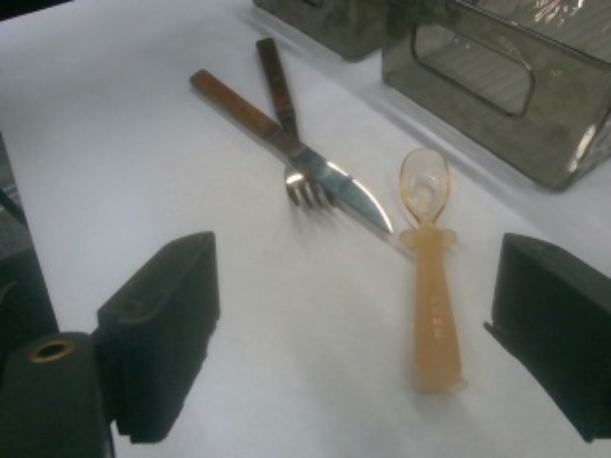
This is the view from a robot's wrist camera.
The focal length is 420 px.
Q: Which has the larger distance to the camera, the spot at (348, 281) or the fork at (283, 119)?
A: fork at (283, 119)
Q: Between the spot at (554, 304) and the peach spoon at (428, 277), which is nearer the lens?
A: spot at (554, 304)
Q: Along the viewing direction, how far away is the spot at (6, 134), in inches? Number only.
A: 12.0
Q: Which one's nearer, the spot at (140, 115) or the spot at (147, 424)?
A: spot at (147, 424)
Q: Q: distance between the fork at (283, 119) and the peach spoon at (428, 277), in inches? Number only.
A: 5.9
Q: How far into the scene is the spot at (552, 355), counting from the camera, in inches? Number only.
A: 3.1
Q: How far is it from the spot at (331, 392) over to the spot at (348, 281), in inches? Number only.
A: 2.1
